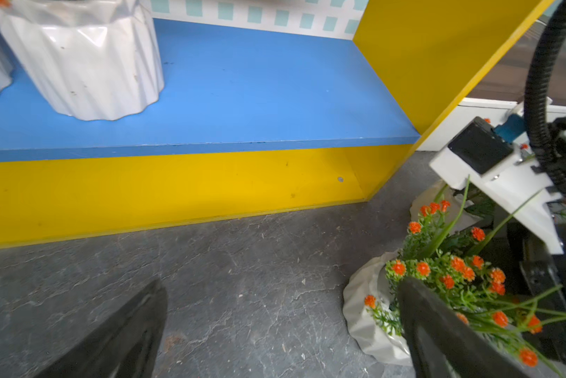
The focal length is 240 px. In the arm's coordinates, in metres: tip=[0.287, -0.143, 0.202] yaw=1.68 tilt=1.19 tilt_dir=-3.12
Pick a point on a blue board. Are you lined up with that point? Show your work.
Blue board: at (250, 84)
Going straight down, the gripper lands at: (240, 343)
Gap right in the image ≈ -0.023 m, ignoring height (the point only appears right of the landing spot because of the viewpoint)
Gap up in the image ≈ 0.202 m
Image right, in the arm's axes = (cos(yaw), sin(yaw)) = (cos(1.68), sin(1.68)) = (-0.109, 0.994)
Image up, in the arm's axes = (-sin(yaw), cos(yaw)) = (-0.994, -0.109)
Move = gap right × image right + gap up × image up = -0.023 × (-0.109, 0.994) + 0.202 × (-0.994, -0.109) = (-0.198, -0.045) m
New position = tip + move = (0.287, -0.143) + (-0.198, -0.045) = (0.089, -0.188) m
Distance to move = √((-0.198)² + (-0.045)²) = 0.203 m
Lined up (within 0.02 m)? 0.203 ≥ 0.02, so no
